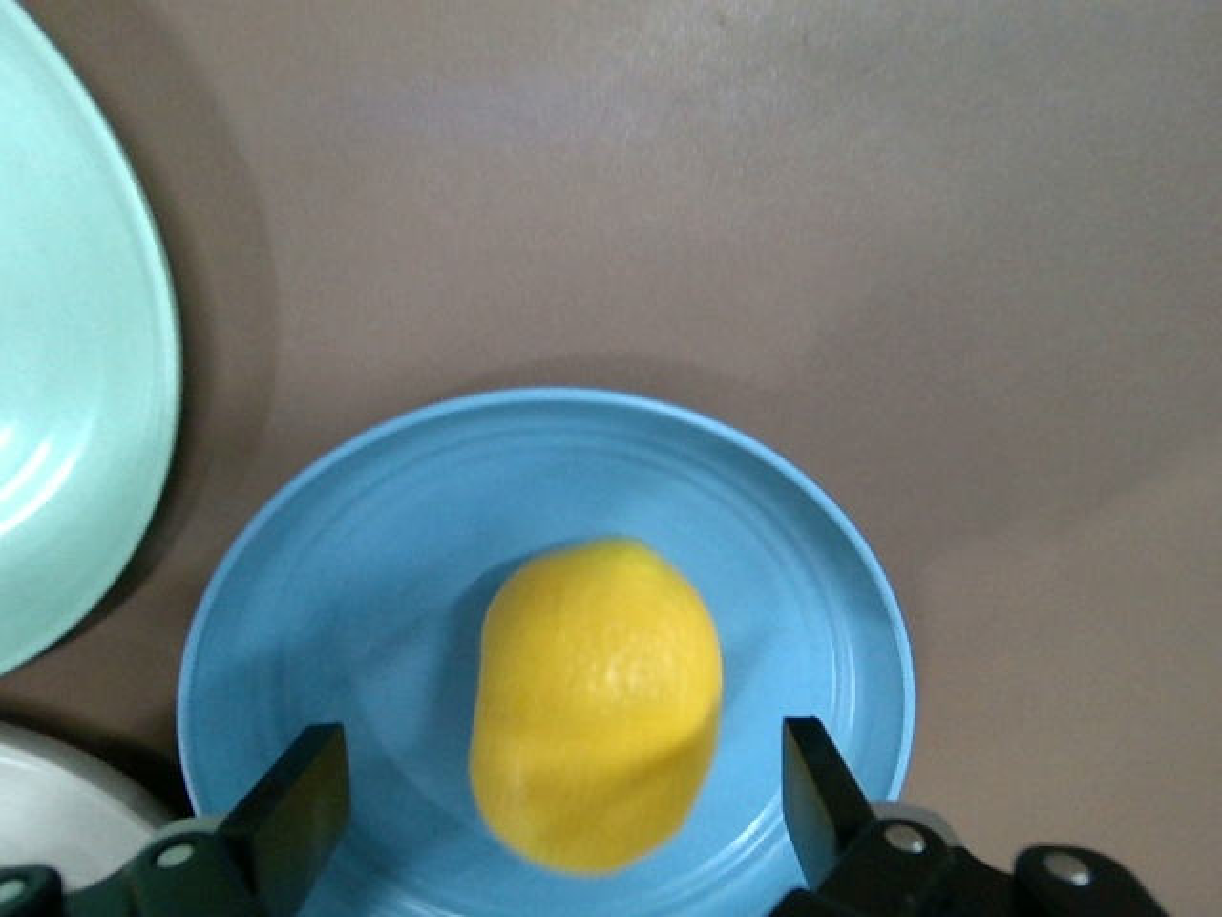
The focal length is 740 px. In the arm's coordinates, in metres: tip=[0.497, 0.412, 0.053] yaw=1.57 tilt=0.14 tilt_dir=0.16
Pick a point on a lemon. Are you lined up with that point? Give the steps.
Lemon: pixel (600, 658)
Going straight down, the gripper lands at: (568, 706)
Gap right in the image ~ 0.008 m
Gap up in the image ~ 0.010 m
Image right, in the arm's axes = (cos(yaw), sin(yaw)) = (cos(1.57), sin(1.57)) = (0.001, 1.000)
Image up, in the arm's axes = (-sin(yaw), cos(yaw)) = (-1.000, 0.001)
Move = gap right * image right + gap up * image up = 0.008 * (0.001, 1.000) + 0.010 * (-1.000, 0.001) = (-0.010, 0.008) m
Target = tip + move = (0.497, 0.412) + (-0.010, 0.008) = (0.487, 0.420) m
Length of the move = sqrt((-0.010)**2 + 0.008**2) = 0.013 m
Lined up (within 0.02 m)? 0.013 < 0.02, so yes
